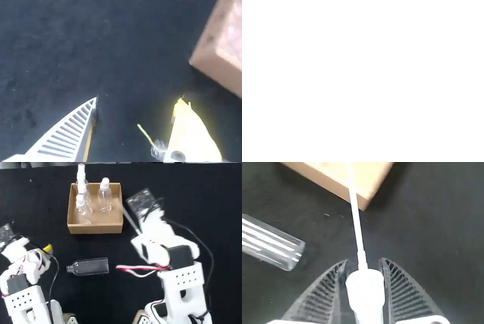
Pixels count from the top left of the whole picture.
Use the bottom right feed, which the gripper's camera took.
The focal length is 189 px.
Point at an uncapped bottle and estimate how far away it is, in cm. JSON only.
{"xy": [269, 245], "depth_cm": 22.9}
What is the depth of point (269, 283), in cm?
24.9
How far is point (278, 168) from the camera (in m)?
0.274
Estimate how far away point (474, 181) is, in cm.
32.1
